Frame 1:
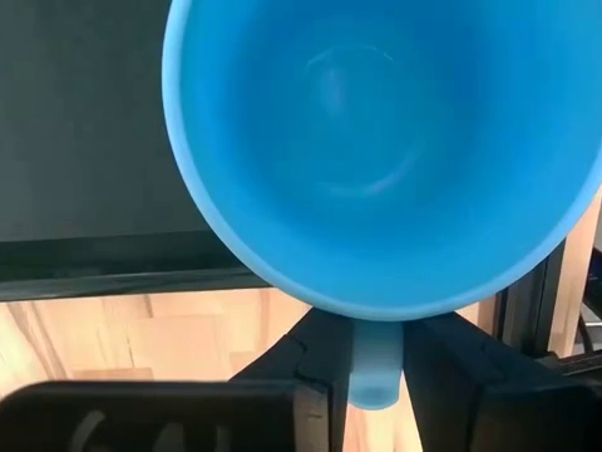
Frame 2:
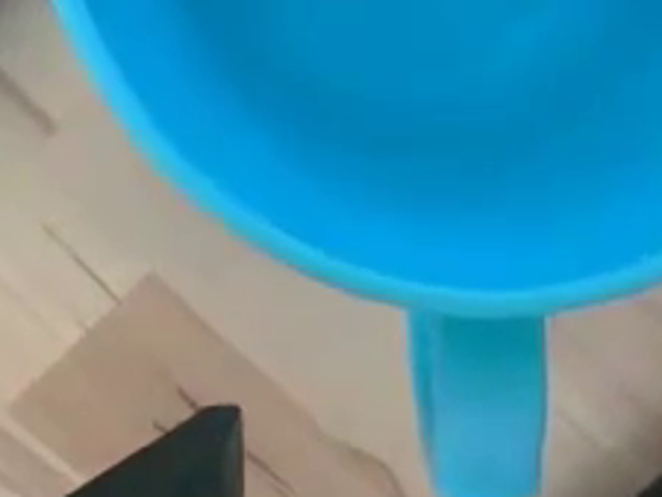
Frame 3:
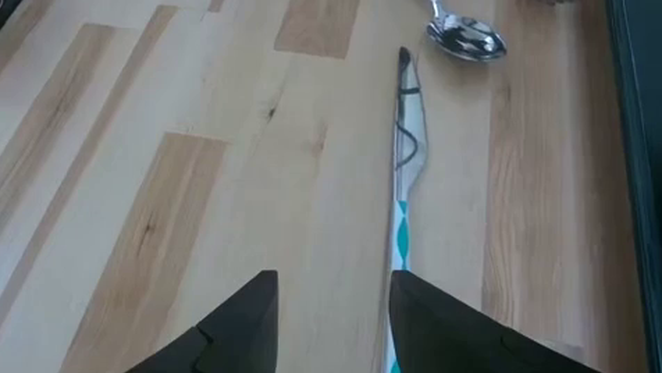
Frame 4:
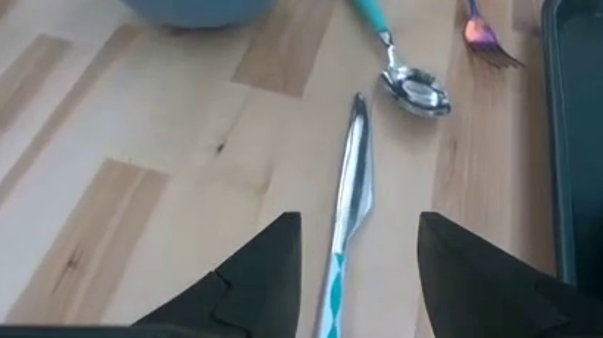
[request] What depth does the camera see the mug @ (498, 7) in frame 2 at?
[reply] Around 164 mm.
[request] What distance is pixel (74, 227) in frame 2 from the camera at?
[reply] Around 187 mm.
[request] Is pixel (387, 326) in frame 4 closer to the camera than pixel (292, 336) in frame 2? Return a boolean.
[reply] False
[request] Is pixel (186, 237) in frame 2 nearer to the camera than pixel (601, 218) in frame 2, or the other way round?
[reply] Pixel (601, 218) in frame 2.
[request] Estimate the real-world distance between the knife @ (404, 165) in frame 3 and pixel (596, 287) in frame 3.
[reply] Around 104 mm.
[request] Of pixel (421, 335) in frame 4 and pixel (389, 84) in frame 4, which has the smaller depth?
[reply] Pixel (421, 335) in frame 4.
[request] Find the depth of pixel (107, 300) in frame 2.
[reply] Around 190 mm.
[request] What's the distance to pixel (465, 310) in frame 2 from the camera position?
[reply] Around 93 mm.
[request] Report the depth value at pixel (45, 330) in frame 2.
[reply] Around 192 mm.
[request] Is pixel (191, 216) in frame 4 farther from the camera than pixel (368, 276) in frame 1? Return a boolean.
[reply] True
